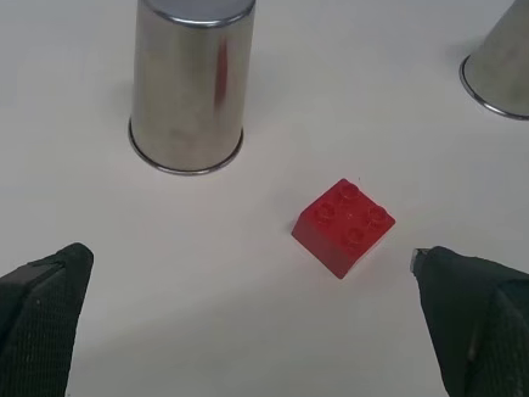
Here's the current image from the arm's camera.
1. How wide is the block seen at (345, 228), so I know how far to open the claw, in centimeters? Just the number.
3.6
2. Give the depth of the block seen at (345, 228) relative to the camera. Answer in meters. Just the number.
0.207
